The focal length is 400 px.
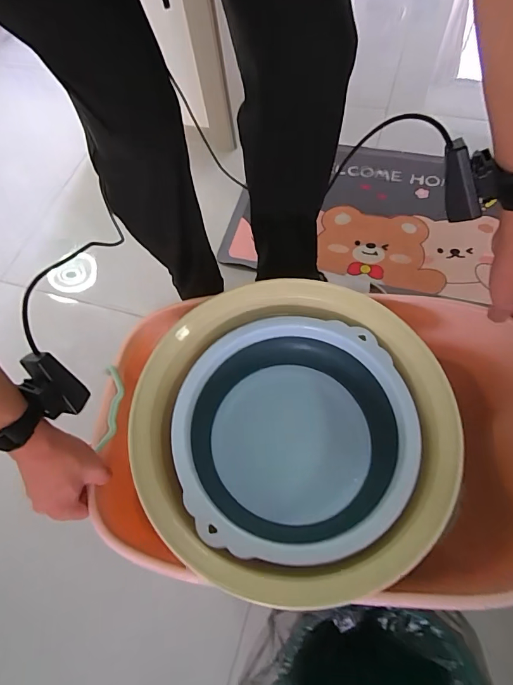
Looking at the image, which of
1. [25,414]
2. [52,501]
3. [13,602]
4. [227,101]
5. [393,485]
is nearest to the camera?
[25,414]

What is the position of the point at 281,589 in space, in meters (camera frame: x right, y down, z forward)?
(0.025, 0.251, 0.408)

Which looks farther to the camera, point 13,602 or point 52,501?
point 13,602

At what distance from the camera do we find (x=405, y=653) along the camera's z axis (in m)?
0.547

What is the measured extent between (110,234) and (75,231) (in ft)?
0.316

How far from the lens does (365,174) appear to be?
1.022 meters

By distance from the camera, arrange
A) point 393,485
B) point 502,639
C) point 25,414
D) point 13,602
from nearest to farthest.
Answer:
point 25,414, point 393,485, point 502,639, point 13,602

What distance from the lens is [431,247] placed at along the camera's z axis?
0.919 meters

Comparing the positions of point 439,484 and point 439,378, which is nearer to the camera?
point 439,484

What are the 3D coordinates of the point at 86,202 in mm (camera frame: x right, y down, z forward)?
(-477, -391, 1125)

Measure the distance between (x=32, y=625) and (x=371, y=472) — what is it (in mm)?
714

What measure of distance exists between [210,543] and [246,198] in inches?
31.47

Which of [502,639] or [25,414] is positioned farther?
[502,639]

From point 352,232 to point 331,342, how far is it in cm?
49.4

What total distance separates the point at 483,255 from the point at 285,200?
0.556 meters

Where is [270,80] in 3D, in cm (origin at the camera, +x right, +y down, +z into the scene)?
(1.6, -29.5, 45.1)

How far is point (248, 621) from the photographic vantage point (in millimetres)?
635

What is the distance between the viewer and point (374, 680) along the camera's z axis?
1.837 feet

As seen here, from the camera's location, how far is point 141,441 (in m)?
0.463

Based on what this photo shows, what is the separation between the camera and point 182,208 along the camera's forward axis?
52.8 centimetres

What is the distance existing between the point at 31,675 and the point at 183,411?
625 mm

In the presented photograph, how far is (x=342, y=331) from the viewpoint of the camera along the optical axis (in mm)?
544

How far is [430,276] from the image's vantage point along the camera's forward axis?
0.880 m
